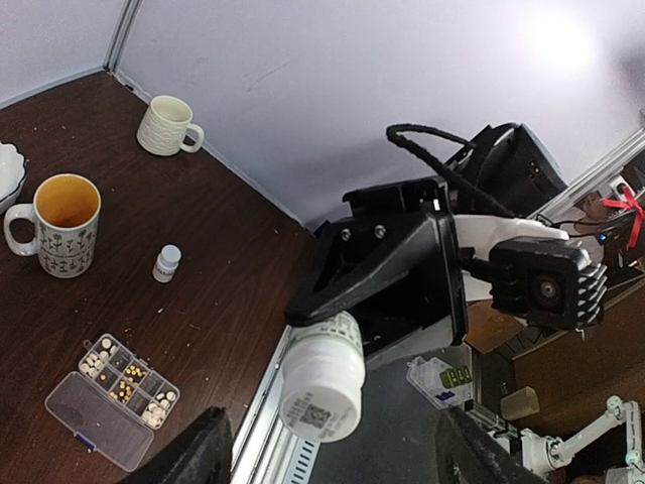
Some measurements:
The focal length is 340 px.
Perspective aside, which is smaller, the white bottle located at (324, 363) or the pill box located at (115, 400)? the white bottle
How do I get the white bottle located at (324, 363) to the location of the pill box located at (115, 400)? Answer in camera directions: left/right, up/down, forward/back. 260 mm left; 145 mm down; 224 mm forward
